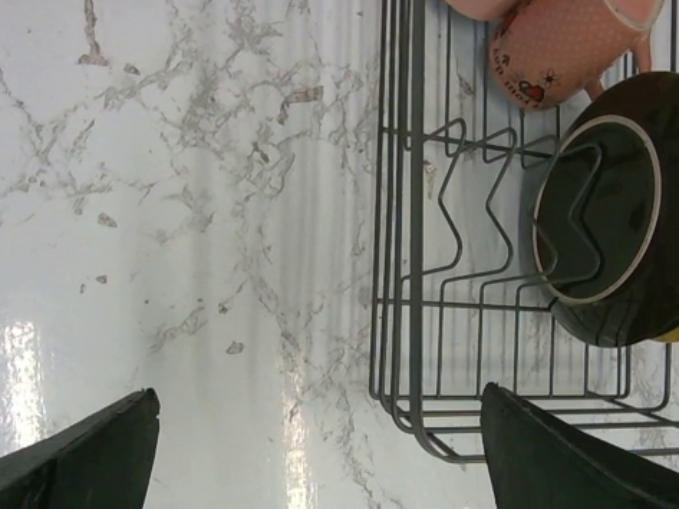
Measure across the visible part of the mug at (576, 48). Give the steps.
Physical size: about 9.4 cm
Edge pixels: (490, 48), (649, 48)
Apparent size = 649 - 490 = 159 px
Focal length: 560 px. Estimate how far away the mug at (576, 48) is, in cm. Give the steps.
Distance = focal length * physical size / apparent size = 560 * 9.4 / 159 = 33.1 cm
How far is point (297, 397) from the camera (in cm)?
35.6
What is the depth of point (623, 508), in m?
0.078
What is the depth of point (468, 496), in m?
0.398
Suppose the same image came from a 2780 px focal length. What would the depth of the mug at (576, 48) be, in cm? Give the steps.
Distance = focal length * physical size / apparent size = 2780 * 9.4 / 159 = 164.4 cm
